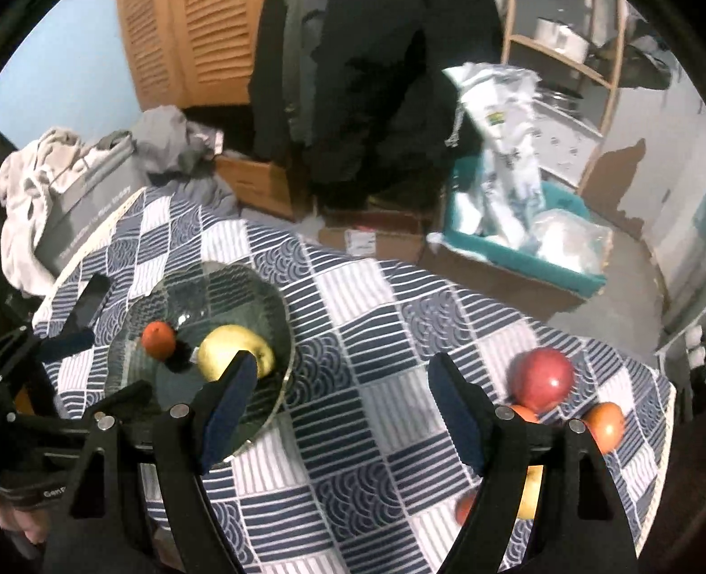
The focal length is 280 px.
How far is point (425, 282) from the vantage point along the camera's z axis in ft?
1.052

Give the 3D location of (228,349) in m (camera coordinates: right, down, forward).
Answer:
(-0.112, 0.057, 0.230)

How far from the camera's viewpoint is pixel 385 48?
32.9 centimetres

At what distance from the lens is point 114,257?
0.359 meters

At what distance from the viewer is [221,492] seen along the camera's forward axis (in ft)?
0.622

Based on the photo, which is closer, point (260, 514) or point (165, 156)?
point (260, 514)

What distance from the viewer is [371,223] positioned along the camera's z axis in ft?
2.412

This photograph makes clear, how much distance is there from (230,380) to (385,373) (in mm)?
198

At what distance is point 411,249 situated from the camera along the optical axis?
0.695 meters

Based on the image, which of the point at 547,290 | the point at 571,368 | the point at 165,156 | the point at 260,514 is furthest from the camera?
the point at 165,156

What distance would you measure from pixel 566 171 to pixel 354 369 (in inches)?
26.93

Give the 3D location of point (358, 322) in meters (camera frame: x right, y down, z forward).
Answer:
(0.006, 0.037, 0.293)

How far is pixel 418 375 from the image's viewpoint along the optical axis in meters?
0.272

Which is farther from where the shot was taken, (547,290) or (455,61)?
(547,290)

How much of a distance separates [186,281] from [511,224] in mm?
547

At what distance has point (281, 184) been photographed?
0.781 metres

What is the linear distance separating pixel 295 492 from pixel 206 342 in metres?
0.161
